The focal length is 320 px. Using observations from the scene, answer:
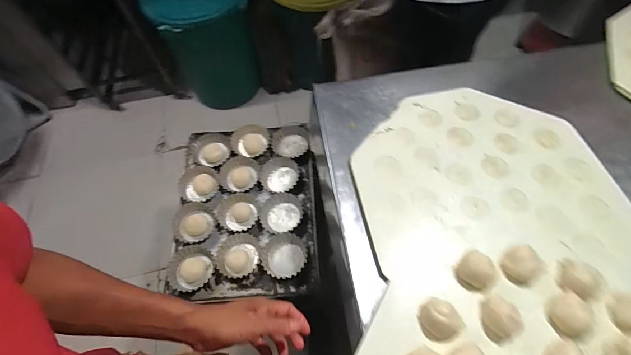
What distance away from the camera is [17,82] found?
1.69 meters

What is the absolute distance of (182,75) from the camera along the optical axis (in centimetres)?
167.4

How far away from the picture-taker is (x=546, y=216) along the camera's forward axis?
0.49 metres

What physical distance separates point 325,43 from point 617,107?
36.03 inches

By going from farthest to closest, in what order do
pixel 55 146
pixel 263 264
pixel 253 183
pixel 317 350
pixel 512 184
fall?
pixel 55 146 → pixel 317 350 → pixel 253 183 → pixel 263 264 → pixel 512 184

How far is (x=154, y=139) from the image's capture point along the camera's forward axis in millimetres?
1736

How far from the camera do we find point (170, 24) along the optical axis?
1.32 meters

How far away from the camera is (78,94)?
5.800 feet

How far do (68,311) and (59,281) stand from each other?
3.3cm

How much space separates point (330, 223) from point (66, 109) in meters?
1.78

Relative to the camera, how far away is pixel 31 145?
5.579 feet

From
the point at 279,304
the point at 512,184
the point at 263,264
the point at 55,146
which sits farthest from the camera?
the point at 55,146

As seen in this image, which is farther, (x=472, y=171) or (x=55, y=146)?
(x=55, y=146)

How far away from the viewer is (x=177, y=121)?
174.7 centimetres

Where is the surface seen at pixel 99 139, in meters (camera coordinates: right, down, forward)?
(-1.149, -0.201, 1.726)

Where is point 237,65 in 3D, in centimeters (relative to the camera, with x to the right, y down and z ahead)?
(-38.7, -55.4, 160.7)

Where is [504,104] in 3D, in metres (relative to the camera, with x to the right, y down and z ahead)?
(0.357, -0.138, 0.613)

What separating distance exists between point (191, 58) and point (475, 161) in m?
1.44

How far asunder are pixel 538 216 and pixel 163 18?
1481 millimetres

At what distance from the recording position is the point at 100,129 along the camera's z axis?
173.7 cm

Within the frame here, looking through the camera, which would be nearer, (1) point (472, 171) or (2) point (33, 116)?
(1) point (472, 171)

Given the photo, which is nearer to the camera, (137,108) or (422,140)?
(422,140)

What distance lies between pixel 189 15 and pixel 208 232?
104.2 centimetres
